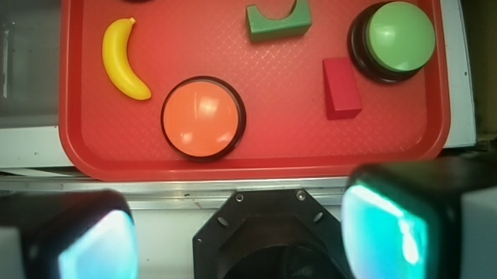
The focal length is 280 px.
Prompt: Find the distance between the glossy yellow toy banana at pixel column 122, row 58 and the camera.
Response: ~0.29 meters

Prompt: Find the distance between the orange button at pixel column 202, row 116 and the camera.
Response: ~0.26 meters

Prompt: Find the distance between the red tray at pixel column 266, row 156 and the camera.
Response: ~0.30 meters

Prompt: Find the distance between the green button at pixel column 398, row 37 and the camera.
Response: ~0.27 meters

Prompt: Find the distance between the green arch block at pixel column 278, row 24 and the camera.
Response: ~0.29 meters

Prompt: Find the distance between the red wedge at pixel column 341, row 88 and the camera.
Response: ~0.29 meters

